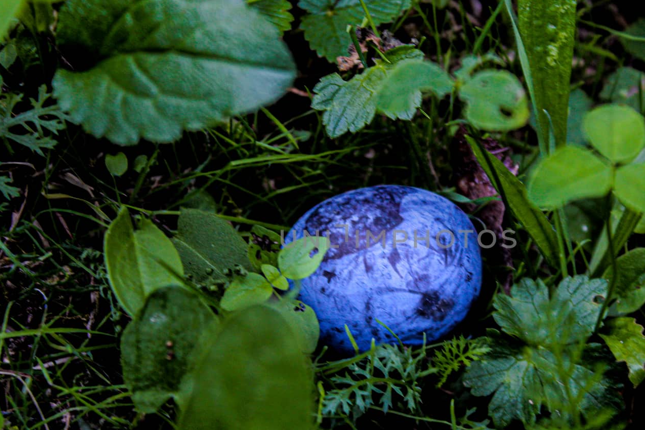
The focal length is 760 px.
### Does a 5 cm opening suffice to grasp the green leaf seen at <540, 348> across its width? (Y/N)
Y

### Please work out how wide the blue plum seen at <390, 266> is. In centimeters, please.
about 3.4 cm

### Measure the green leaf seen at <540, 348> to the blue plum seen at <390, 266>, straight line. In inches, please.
about 1.5 in

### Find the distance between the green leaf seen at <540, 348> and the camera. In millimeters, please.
about 165 mm

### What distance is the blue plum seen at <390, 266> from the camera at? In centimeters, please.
about 16.4 cm

